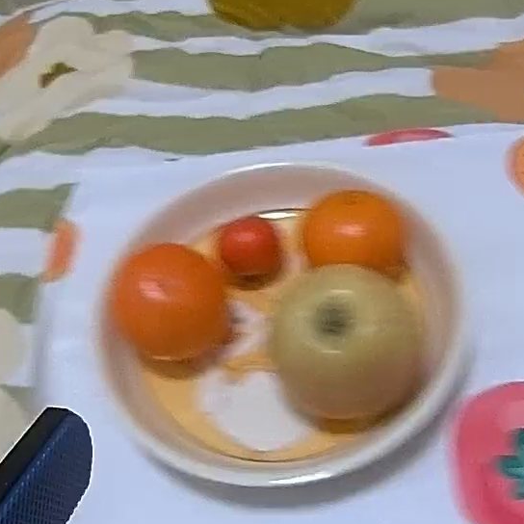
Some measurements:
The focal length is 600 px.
Q1. Suppose a gust pushed the small red tomato located at (247,247) leftward in the camera's view. Would that bring it nearer to the yellow-green apple side to side?
A1. no

Q2. If this photo were printed mirror-reversed across a two-page spread, which page would the bowl located at (447,322) be on, right or left?
A2. left

Q3. With y growing downward, would a filter keeping objects whose y is smaller than the y of the small red tomato located at (247,247) keep the yellow-green apple?
A3. no

Q4. If the small red tomato located at (247,247) is struck on the side facing away from the yellow-green apple, which way does it get knocked from the camera's view, right or left?
A4. right

